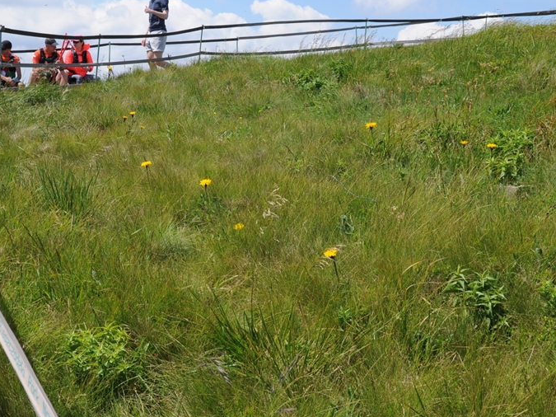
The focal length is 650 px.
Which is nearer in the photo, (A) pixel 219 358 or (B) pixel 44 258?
(A) pixel 219 358

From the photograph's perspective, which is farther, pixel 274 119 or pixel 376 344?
pixel 274 119

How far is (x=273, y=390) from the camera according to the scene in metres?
2.50

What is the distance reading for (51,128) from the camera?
7.05 meters

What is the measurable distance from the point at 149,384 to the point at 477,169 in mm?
3087

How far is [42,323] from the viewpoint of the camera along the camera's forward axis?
3047 mm

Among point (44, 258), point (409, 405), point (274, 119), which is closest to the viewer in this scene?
point (409, 405)

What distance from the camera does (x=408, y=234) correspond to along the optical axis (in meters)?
3.57

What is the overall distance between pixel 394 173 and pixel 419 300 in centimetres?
189

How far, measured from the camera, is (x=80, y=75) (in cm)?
1327

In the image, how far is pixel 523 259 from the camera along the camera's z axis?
334 cm

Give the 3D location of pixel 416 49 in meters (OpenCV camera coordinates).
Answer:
(2.09, -2.41, 9.97)

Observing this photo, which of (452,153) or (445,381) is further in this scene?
(452,153)

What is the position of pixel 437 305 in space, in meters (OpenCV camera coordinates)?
(0.75, 0.46, 3.09)

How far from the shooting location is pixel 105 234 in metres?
3.88

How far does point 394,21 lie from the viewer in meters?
17.7

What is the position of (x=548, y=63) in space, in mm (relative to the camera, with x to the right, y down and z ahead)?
(2999, -1601, 7343)

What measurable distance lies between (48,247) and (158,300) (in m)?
0.91

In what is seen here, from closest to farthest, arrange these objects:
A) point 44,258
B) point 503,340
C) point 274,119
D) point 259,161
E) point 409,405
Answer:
point 409,405, point 503,340, point 44,258, point 259,161, point 274,119

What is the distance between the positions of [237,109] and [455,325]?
206 inches

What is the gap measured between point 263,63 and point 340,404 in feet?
27.4

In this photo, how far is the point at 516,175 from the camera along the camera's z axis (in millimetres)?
4638

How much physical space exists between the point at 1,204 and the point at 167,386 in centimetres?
222
